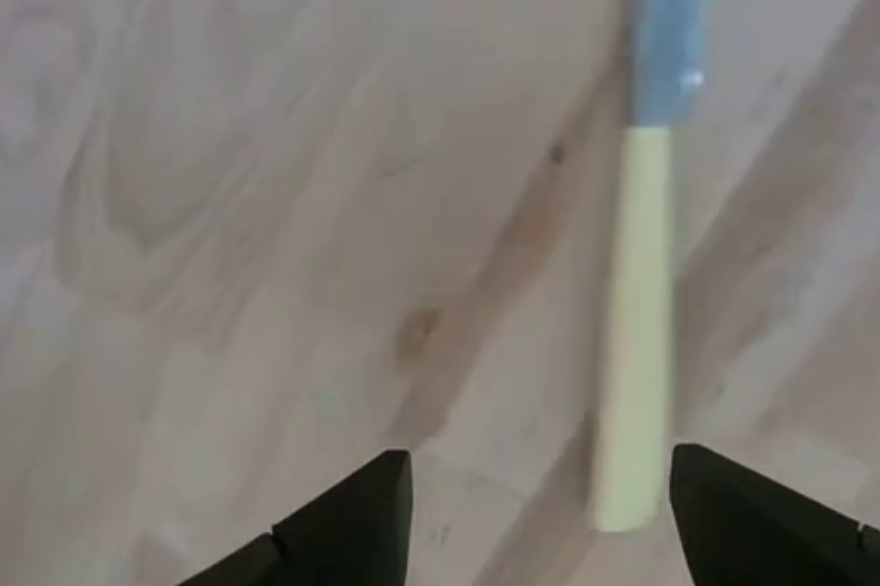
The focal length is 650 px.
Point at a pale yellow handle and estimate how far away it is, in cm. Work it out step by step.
Pixel: (628, 459)
Endpoints: (624, 528), (657, 129)
Apparent size = sqrt((657 - 624)^2 + (528 - 129)^2) = 400 px
True size ≈ 10.8 cm
Depth = focal length * true size / apparent size = 650 * 10.8 / 400 = 17.6 cm
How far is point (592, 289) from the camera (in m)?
0.163
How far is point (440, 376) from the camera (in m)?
0.167
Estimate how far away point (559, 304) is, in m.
0.164
